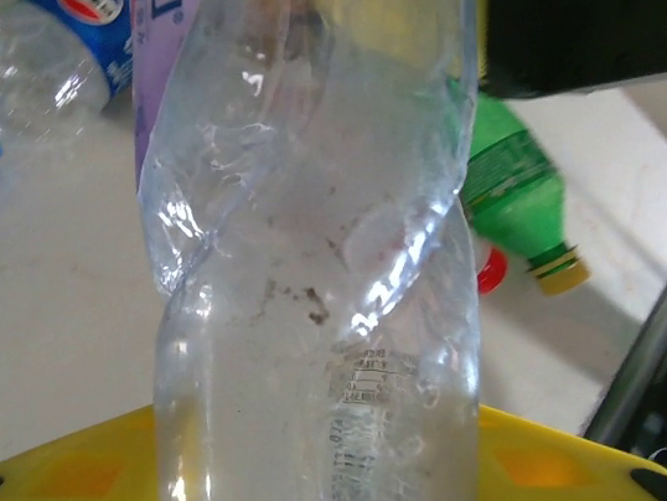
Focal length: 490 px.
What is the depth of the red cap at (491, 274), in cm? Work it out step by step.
Real size ≈ 2.7 cm
Endpoints: (482, 295), (501, 253)
Apparent size = √((501 - 482)² + (295 - 253)²) = 46 px
Depth = focal length · real size / apparent size = 490 · 2.7 / 46 = 28.8 cm
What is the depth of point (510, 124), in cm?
29.9
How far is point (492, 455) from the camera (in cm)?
6.8
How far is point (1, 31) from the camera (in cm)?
20.2
